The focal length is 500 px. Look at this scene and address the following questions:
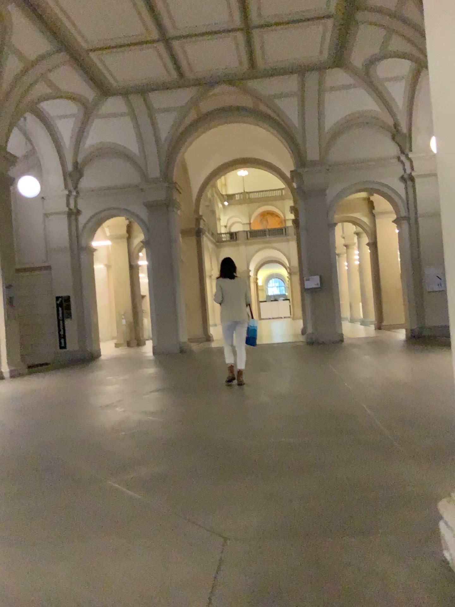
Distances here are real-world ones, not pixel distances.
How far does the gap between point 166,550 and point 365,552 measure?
2.67ft

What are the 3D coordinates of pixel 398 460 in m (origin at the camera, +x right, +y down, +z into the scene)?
(1.03, 0.96, 3.05)

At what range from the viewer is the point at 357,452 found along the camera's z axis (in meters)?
3.26

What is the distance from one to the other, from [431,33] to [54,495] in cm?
290

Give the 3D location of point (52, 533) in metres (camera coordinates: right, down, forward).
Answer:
(-0.83, 1.09, 2.37)

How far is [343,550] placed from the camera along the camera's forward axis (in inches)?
78.5

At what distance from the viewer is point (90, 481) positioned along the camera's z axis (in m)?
3.08

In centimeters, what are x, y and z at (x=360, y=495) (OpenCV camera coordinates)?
(66, 97, 253)

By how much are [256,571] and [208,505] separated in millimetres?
710

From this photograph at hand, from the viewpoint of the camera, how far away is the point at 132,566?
2002mm

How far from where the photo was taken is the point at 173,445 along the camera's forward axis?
378 centimetres

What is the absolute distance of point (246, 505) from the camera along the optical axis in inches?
99.6

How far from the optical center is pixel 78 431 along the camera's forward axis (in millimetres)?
4438

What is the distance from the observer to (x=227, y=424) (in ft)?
14.2

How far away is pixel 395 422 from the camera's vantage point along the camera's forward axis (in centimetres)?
399
